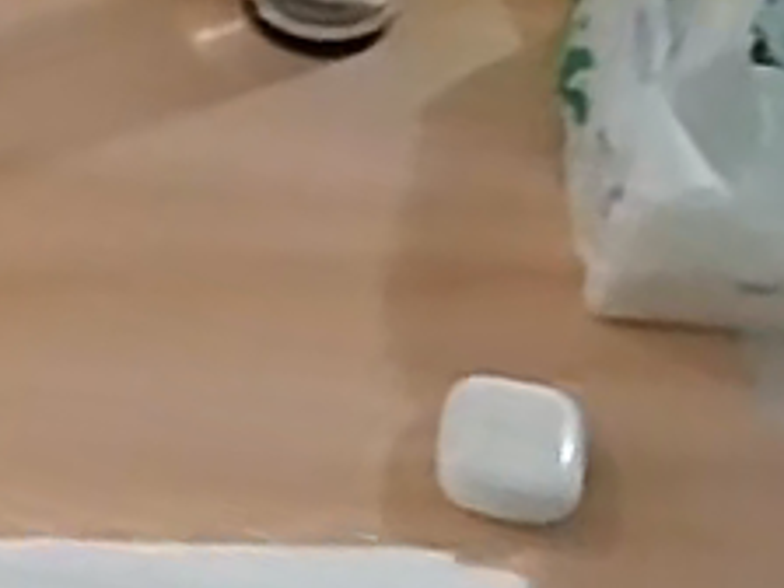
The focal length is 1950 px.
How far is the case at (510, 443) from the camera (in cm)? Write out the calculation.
Edges: (434, 451), (588, 451)
True size ≈ 5.3 cm
Size in the image = 588 - 434 = 154 px
Distance = focal length × true size / size in the image = 1950 × 5.3 / 154 = 67.1 cm
